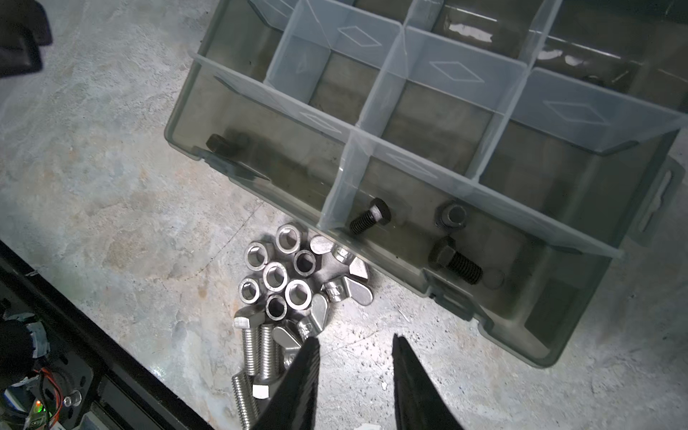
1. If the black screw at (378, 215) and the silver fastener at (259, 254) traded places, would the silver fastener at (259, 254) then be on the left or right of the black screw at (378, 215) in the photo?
Right
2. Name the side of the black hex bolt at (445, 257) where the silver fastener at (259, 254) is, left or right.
Left
